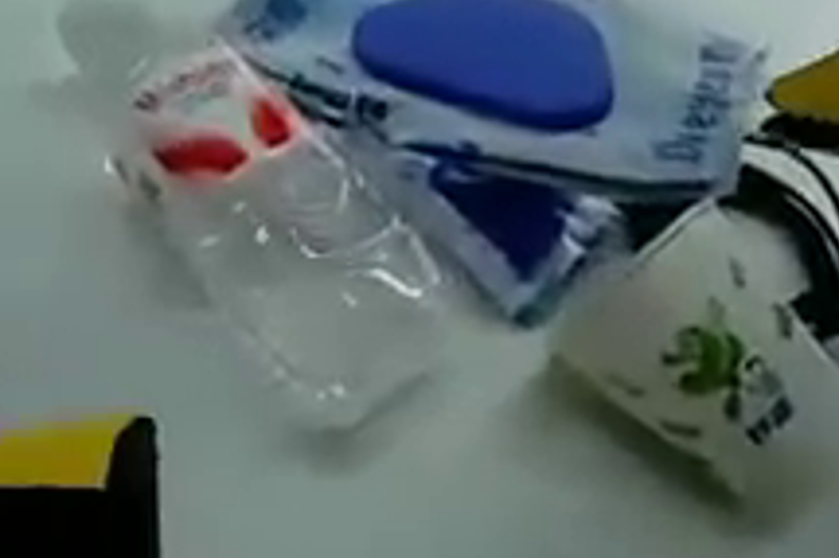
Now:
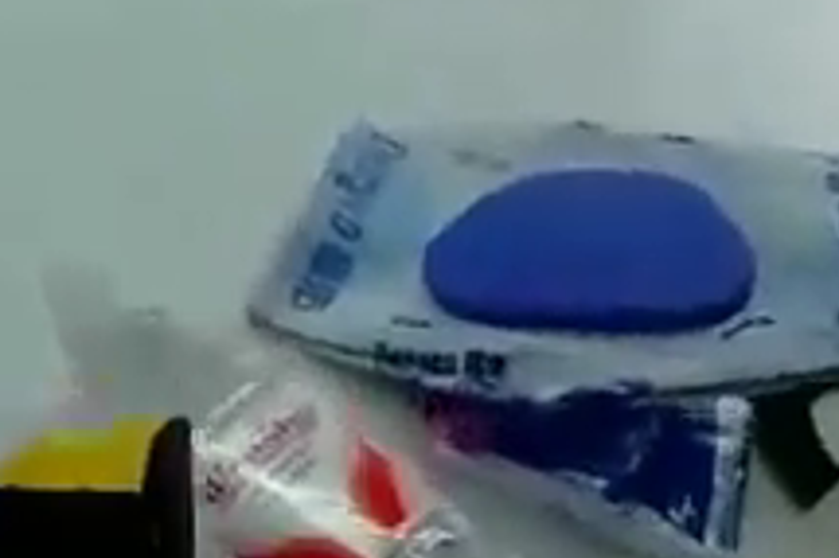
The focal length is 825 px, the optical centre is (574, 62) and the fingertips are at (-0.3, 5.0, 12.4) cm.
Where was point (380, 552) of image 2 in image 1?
[260, 157]
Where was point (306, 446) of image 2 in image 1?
[223, 81]
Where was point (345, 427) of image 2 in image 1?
[258, 79]
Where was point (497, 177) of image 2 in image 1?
out of view
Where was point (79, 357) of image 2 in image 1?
[75, 49]
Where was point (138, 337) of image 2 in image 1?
[122, 26]
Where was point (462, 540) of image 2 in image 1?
[328, 163]
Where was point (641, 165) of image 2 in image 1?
out of view
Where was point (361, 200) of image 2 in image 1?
out of view
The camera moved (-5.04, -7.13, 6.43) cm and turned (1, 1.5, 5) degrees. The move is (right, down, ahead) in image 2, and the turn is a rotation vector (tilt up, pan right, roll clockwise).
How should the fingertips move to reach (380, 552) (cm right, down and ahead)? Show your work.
In image 1: (260, 157)
Lens distortion: too large to triangulate
Estimated depth ≈ 15.7 cm
Right of the camera ≈ -4.3 cm
Down from the camera ≈ 10.9 cm
Offset = (right, down, depth) - fingertips = (-4.3, 10.9, 15.7) - (-0.3, 5.0, 12.4) = (-4.0, 5.9, 3.3) cm
Is that point where the fingertips would close? no
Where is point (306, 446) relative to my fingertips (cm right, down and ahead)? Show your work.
In image 1: (223, 81)
Lens distortion: too large to triangulate
Estimated depth ≈ 17.2 cm
Right of the camera ≈ -6.3 cm
Down from the camera ≈ 9.0 cm
Offset = (right, down, depth) - fingertips = (-6.3, 9.0, 17.2) - (-0.3, 5.0, 12.4) = (-6.0, 4.0, 4.8) cm
Is that point where the fingertips would close? no
